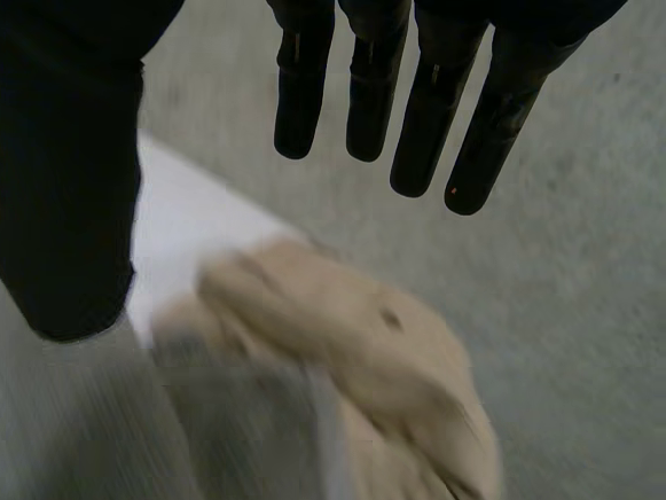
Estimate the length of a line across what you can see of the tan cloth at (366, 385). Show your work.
True size: about 21.1 cm
Edge pixels: (218, 261), (501, 498)
Size in the image = sqrt((501 - 218)^2 + (498 - 261)^2) = 369 px
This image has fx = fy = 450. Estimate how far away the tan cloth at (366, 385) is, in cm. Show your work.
Depth = focal length * true size / size in the image = 450 * 21.1 / 369 = 25.7 cm
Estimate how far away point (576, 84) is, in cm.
55.2
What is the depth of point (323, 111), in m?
0.604
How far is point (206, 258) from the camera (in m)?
0.418
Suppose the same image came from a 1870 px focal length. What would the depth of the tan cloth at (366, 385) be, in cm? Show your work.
Depth = focal length * true size / size in the image = 1870 * 21.1 / 369 = 106.9 cm
